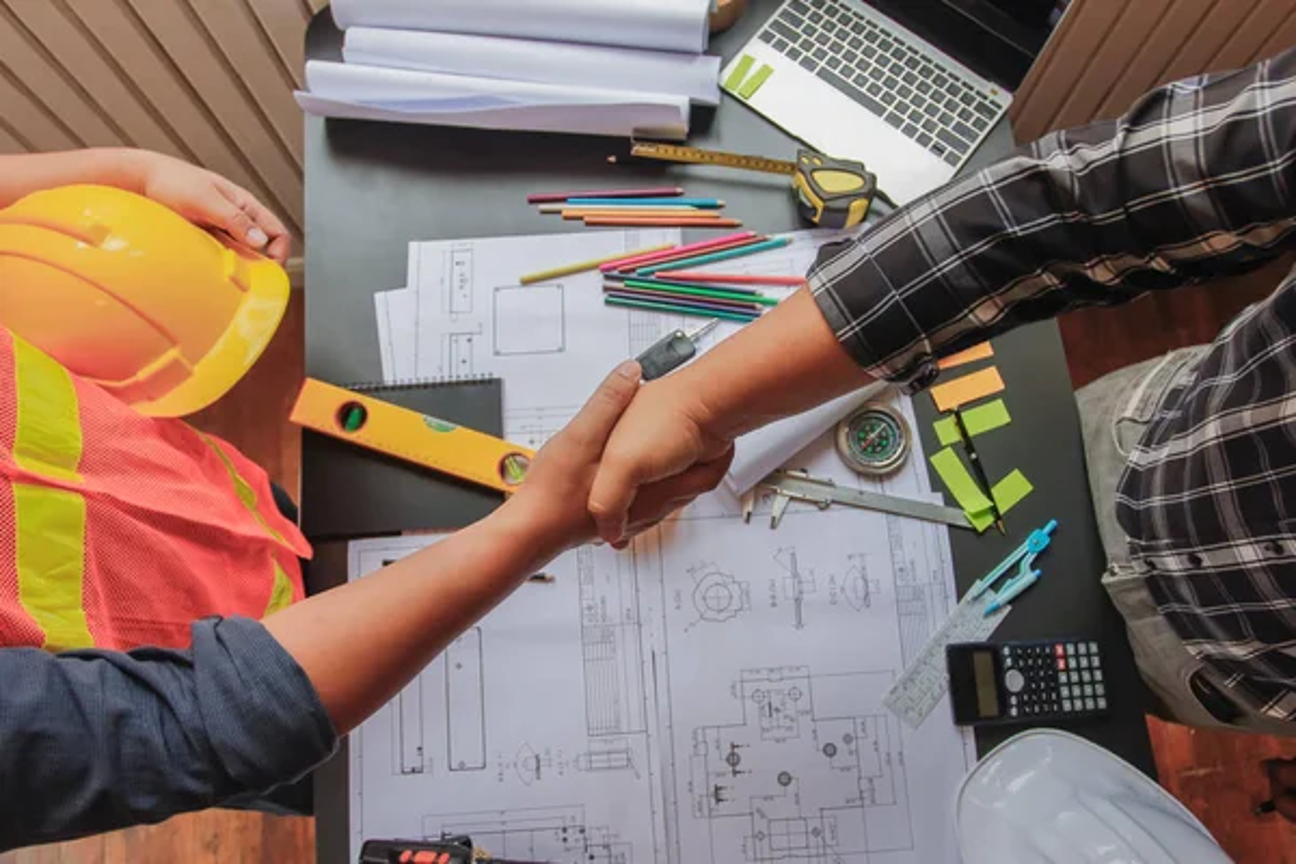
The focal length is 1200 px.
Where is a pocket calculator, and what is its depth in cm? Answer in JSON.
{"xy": [1027, 681], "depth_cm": 117.2}
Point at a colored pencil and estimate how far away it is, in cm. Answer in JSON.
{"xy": [640, 212], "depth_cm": 128.5}
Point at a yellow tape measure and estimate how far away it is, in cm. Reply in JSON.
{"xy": [808, 176], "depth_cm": 125.8}
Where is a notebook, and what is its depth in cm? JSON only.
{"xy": [396, 482], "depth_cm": 121.8}
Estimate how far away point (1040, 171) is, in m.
0.936
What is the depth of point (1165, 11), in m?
1.569
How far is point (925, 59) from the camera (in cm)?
134.9
